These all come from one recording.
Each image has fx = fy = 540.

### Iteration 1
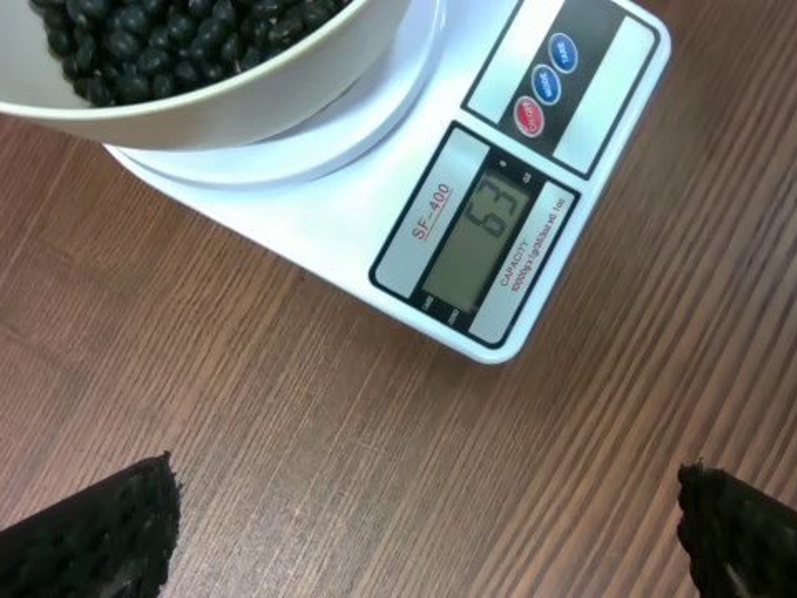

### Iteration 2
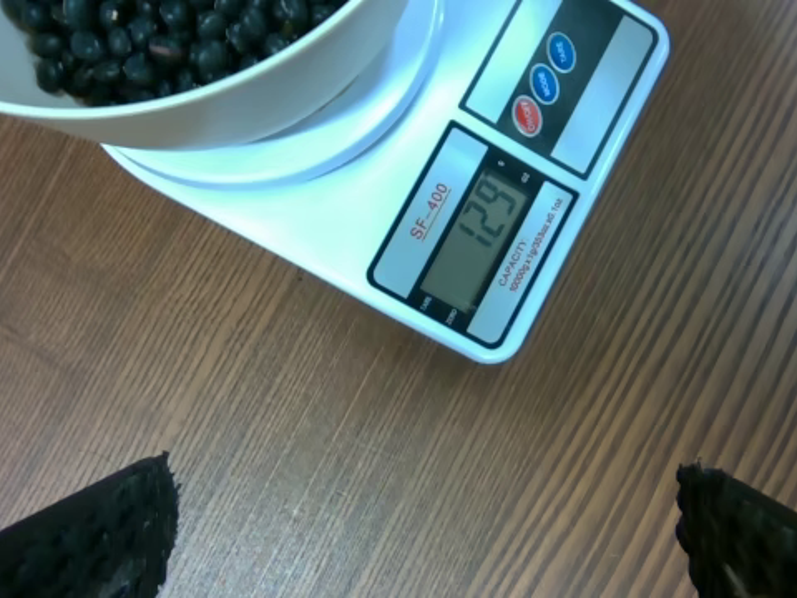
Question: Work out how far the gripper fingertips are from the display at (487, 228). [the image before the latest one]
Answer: 12.1 centimeters

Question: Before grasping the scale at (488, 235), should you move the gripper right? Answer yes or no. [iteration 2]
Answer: Yes

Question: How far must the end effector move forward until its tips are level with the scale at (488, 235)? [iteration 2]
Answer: 12.0 centimeters

